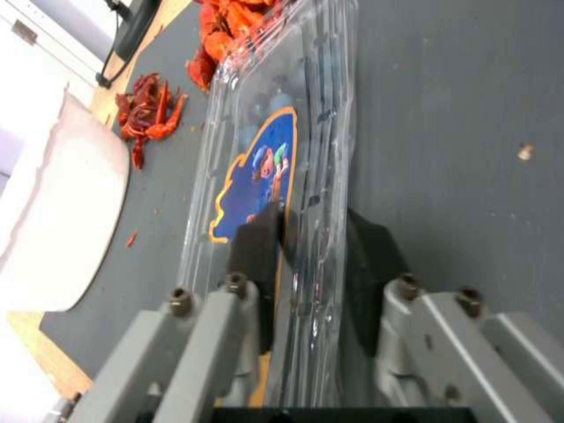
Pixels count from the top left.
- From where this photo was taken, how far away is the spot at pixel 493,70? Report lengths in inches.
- 4.7 in
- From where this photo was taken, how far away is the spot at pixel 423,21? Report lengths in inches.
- 5.9 in
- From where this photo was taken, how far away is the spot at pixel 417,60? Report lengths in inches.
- 5.7 in
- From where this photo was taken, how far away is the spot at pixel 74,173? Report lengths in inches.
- 11.9 in
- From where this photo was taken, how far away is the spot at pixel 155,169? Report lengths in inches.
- 12.6 in
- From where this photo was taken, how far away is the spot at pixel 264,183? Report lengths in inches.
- 6.1 in
